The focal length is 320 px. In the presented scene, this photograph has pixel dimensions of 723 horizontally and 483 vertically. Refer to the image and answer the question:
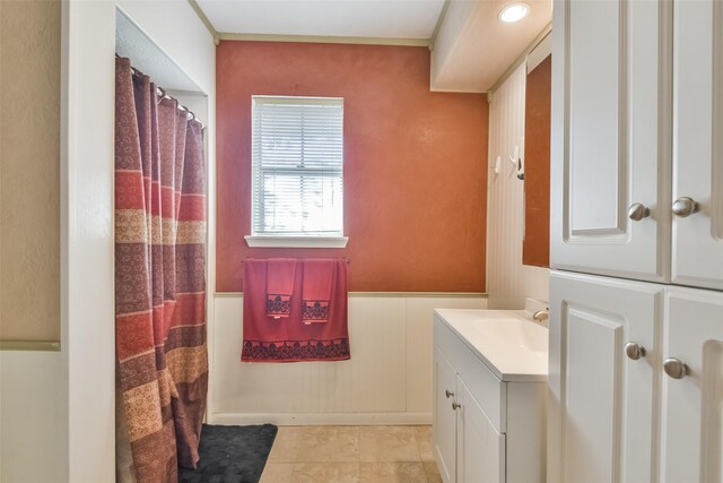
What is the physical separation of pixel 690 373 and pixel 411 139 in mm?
1811

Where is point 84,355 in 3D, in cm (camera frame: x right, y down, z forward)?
(-88, 36, 102)

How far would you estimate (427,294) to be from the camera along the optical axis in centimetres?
208

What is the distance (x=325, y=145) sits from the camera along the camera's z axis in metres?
2.09

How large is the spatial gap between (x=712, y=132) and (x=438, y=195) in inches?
64.0

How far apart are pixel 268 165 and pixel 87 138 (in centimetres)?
110

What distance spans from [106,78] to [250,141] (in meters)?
0.96

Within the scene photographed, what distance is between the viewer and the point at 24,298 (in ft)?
3.19

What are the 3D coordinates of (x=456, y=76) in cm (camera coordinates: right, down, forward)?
(56, -97, 189)

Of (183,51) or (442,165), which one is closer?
(183,51)

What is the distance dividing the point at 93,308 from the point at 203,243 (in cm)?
81

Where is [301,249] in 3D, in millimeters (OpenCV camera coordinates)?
(-384, 50, 2043)

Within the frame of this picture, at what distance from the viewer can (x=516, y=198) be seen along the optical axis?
169 cm

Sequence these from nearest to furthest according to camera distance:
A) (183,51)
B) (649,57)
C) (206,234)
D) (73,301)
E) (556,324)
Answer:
1. (649,57)
2. (556,324)
3. (73,301)
4. (183,51)
5. (206,234)

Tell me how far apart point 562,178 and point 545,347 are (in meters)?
0.80

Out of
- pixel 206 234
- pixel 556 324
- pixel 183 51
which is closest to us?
pixel 556 324

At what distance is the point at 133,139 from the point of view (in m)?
1.23

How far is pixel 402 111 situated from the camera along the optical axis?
81.4 inches

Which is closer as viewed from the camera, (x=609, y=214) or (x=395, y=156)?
(x=609, y=214)

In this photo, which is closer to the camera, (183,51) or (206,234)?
(183,51)

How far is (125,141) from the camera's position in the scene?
121cm

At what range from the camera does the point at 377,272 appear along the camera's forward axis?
82.2 inches

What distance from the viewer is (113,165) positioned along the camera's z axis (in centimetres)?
115
